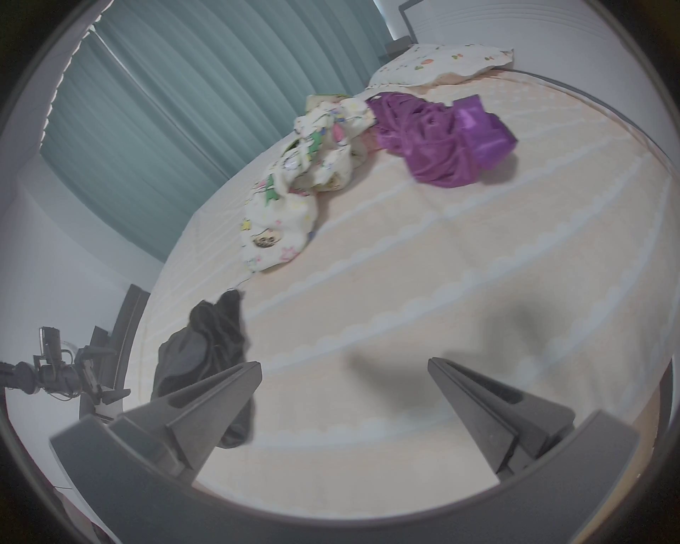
depth reading for the point at (364, 427):
0.11m
depth reading for the point at (334, 307):
0.18m
closer one (the point at (334, 244), the point at (290, 114)):
the point at (334, 244)
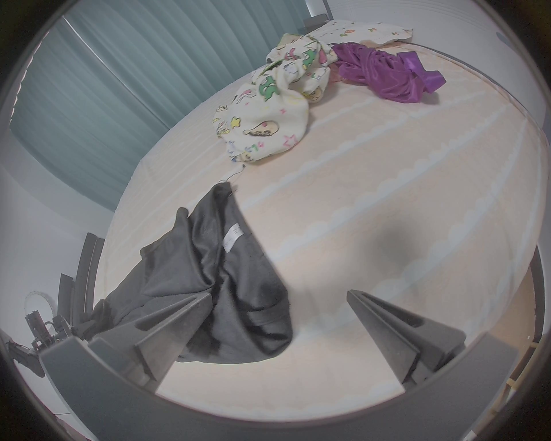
depth reading for the point at (198, 114):
0.65m
depth reading for the point at (364, 194):
0.13m
closer one (the point at (357, 324), the point at (386, 181)):
the point at (357, 324)
